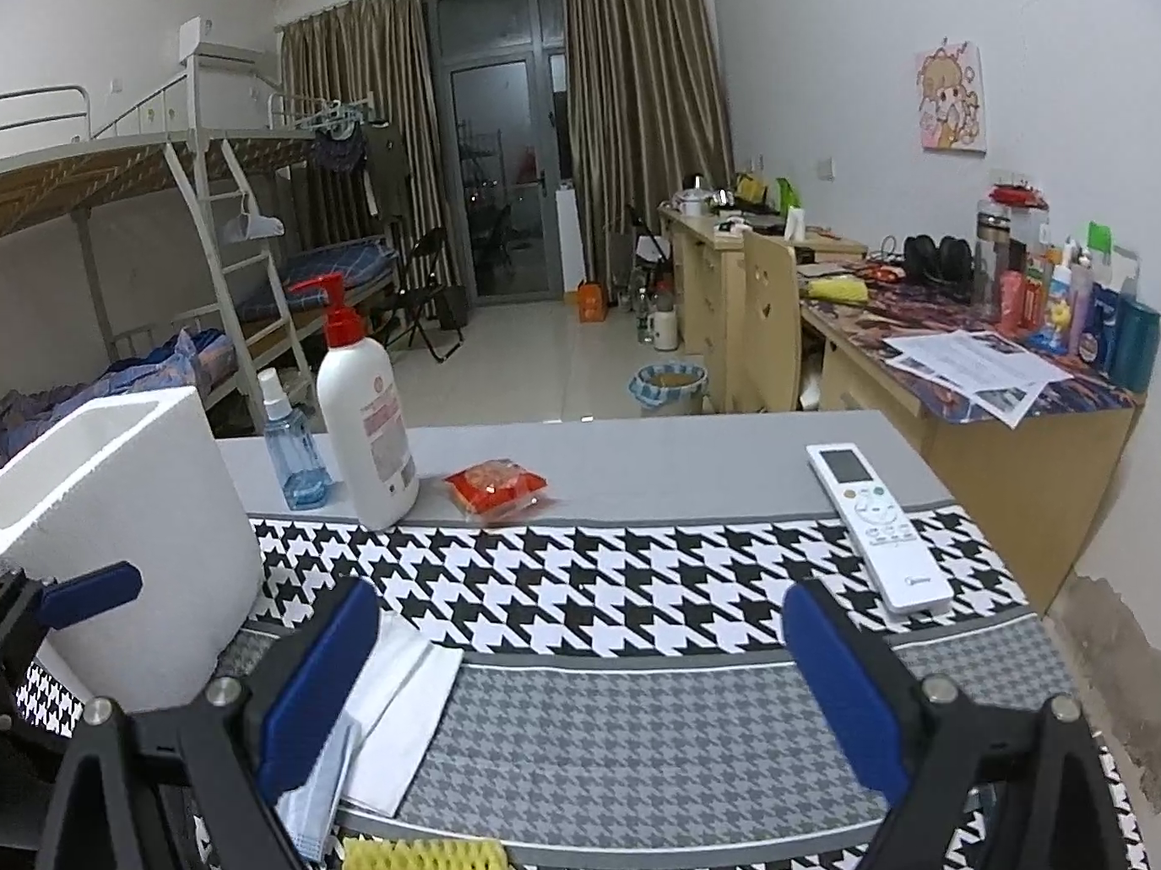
Left or right: which direction should I push the white foam box at (163, 472) to close its gap with the photo's centre line?
(a) right
(b) left

(a) right

Should the camera swing left or right to bring the white foam box at (163, 472) toward the centre of the view?
(a) right
(b) left

(b) left

Someone says the small spray bottle at (304, 480) is farther from the camera than the white remote. Are they right?
(a) no
(b) yes

(b) yes

To move the view from the white remote over to the small spray bottle at (304, 480), should the camera pan right or left?
(a) left
(b) right

(a) left

If the small spray bottle at (304, 480) and the white remote were towed in a line straight toward the camera, would the white remote be in front?
(a) no
(b) yes

(b) yes

Would a gripper entering from the left border of the photo reach the white remote sooner than one entering from the right border?
(a) yes
(b) no

(b) no

